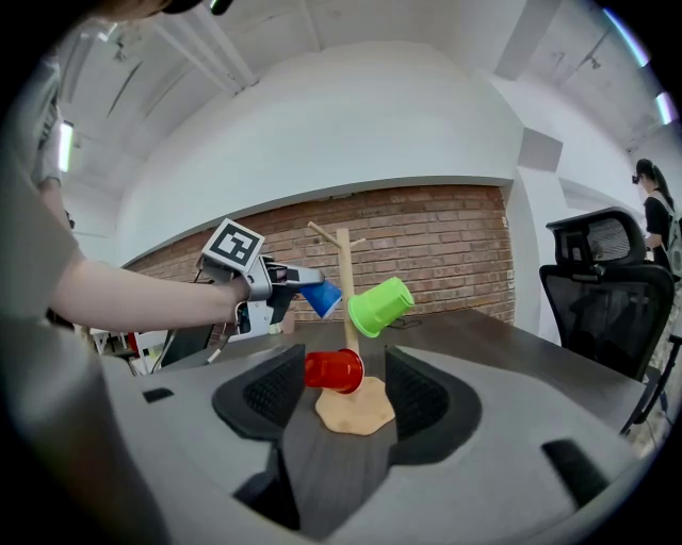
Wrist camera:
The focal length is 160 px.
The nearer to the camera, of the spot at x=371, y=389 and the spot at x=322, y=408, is the spot at x=322, y=408.
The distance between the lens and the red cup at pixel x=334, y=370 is 8 inches.
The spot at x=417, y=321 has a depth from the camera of 27 inches.
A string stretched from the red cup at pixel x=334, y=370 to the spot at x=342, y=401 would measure 6 inches.
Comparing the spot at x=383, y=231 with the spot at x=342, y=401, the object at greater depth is the spot at x=383, y=231.
